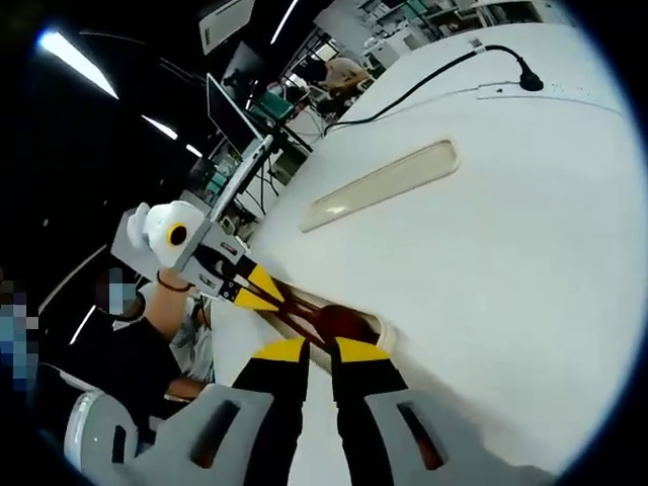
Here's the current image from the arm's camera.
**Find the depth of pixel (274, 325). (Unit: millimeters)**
~218 mm

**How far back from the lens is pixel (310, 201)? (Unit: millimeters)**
~360 mm

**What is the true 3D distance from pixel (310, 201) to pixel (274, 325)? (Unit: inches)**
~8.5 in

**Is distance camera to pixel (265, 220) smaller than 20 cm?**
No

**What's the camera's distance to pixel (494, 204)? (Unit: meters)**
~0.117 m

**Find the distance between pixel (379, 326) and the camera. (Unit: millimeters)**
~133 mm

